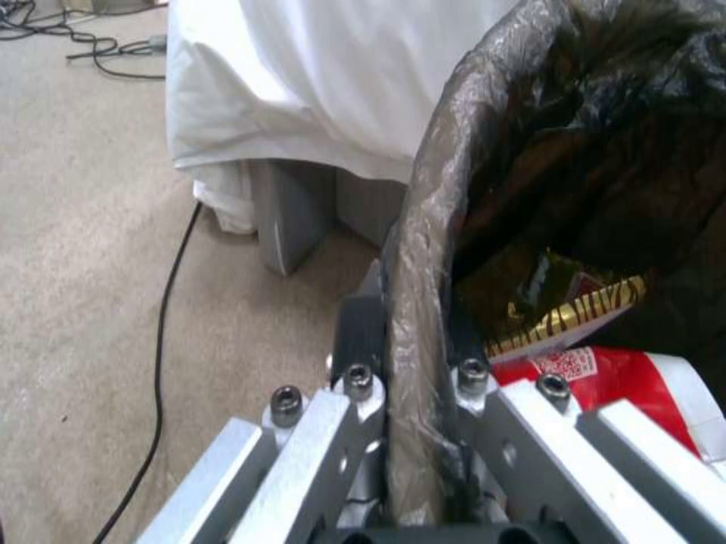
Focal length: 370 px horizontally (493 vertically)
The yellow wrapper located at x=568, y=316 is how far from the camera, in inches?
7.1 in

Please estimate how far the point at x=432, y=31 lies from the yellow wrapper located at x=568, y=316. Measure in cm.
13.0 cm

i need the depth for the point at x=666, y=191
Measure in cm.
15.8 cm

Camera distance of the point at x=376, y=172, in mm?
297 mm

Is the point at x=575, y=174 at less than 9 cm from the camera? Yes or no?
no

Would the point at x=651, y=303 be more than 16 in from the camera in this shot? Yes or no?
no

